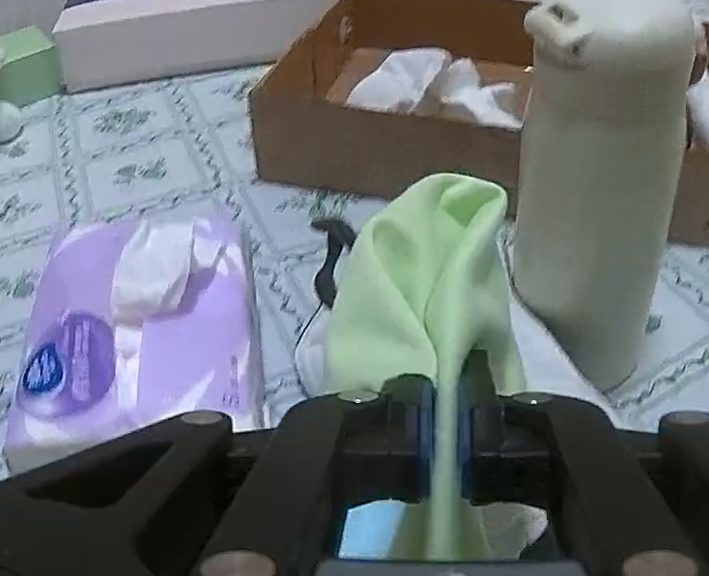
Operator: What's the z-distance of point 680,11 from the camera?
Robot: ~22.6 cm
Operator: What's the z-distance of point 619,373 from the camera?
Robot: ~31.8 cm
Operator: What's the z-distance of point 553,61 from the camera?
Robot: ~23.7 cm
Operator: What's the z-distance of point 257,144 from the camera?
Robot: ~44.5 cm
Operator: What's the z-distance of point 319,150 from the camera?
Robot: ~43.3 cm
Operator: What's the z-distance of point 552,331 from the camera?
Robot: ~30.4 cm
